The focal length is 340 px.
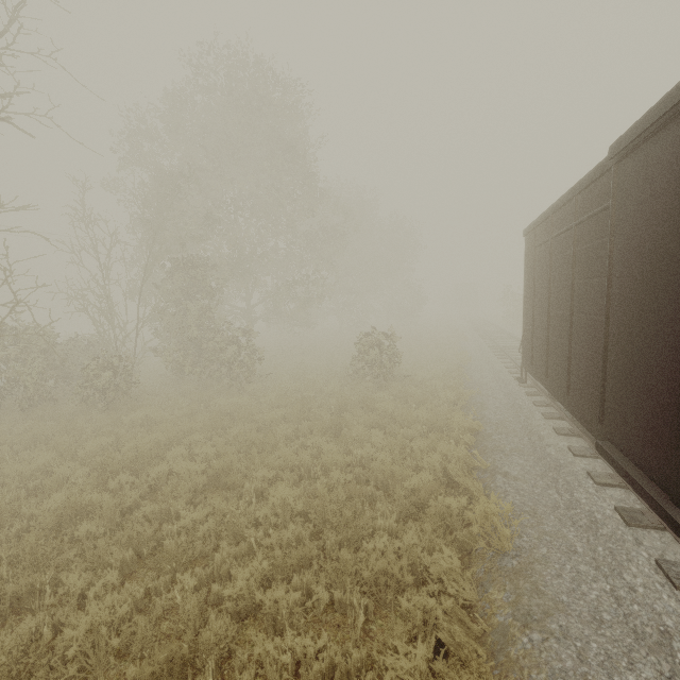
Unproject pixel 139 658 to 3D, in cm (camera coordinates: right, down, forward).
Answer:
(-221, 351, 375)

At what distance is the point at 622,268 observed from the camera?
395cm

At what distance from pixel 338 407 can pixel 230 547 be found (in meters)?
6.35

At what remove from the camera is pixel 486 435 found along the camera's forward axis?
816 centimetres

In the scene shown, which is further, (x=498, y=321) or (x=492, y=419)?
(x=498, y=321)

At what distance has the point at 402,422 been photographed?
9969 mm

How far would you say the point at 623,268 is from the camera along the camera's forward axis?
12.9ft

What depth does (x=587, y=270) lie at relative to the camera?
4965 millimetres

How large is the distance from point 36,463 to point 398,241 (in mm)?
32984

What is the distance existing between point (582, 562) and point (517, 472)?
2194 mm

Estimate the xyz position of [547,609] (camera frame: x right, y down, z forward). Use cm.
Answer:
(219, 284, 359)

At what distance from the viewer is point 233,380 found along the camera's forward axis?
1491cm

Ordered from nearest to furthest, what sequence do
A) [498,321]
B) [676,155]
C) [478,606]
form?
[676,155], [478,606], [498,321]

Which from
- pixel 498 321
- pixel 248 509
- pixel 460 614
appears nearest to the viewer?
pixel 460 614

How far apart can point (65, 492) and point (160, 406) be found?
588cm

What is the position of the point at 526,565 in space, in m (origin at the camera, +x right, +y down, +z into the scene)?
(2.29, 2.78, 4.18)

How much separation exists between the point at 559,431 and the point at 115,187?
23745mm

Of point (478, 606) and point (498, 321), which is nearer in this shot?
point (478, 606)

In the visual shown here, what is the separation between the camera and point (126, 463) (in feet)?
24.1

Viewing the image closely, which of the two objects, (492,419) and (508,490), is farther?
(492,419)

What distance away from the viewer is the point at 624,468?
363cm

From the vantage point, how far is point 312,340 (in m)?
29.2

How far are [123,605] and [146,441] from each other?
5.07 meters
